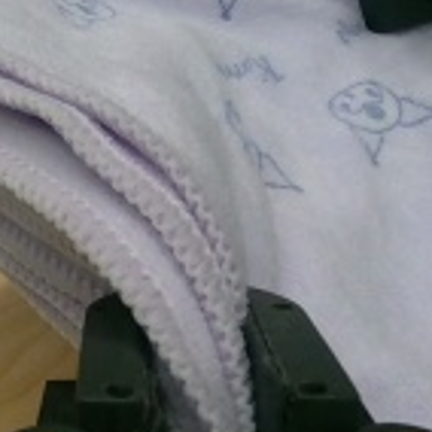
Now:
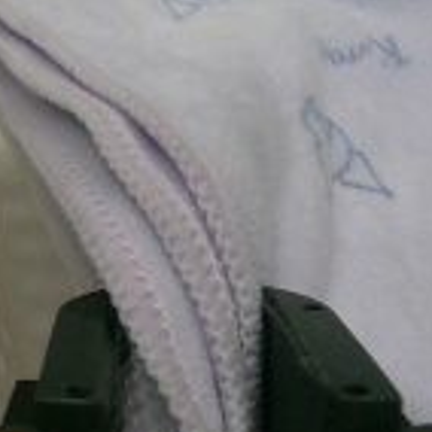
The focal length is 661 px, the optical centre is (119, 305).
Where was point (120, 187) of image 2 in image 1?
moved
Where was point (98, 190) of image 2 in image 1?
moved
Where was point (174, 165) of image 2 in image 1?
moved
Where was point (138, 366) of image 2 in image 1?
moved
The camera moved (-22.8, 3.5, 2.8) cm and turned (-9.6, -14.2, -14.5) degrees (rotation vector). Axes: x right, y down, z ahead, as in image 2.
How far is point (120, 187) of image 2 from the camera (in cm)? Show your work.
In image 1: it moved, so can't triangulate
Depth by eye ~ 9.8 cm
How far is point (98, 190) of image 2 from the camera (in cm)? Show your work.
In image 1: it moved, so can't triangulate
Depth by eye ~ 9.7 cm
